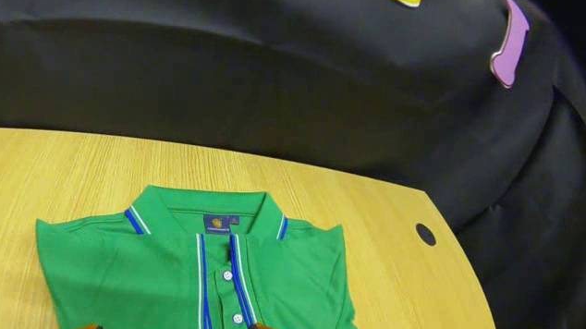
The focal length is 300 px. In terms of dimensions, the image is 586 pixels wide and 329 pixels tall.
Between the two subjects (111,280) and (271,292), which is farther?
(271,292)

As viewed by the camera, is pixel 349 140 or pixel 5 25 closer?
pixel 5 25

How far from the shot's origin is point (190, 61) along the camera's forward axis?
12.05 inches

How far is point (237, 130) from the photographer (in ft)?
1.295

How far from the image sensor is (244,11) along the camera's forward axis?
0.288 meters

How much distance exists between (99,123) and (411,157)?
0.530 metres

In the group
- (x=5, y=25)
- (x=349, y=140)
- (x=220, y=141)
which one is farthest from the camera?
(x=349, y=140)

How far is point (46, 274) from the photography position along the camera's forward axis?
146 mm

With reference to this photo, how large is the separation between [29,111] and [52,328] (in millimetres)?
303

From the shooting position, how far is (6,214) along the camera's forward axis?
0.164m

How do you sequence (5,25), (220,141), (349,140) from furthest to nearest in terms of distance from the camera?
(349,140), (220,141), (5,25)

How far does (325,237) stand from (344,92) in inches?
8.77

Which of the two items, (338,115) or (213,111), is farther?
(338,115)

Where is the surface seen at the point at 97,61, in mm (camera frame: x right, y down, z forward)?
(-200, -144, 260)

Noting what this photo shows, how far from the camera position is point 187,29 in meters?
0.279

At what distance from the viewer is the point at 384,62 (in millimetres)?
387

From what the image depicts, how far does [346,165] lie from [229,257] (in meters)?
0.314

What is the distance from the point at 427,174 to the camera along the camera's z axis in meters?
0.606

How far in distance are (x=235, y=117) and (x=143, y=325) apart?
0.298m

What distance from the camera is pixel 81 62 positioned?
0.252 metres

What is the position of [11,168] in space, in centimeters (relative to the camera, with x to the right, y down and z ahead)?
(-29.0, -1.1, 20.7)

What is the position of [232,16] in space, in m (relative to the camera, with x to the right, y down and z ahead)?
(-0.048, -0.189, 0.287)

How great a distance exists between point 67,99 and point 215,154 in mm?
210
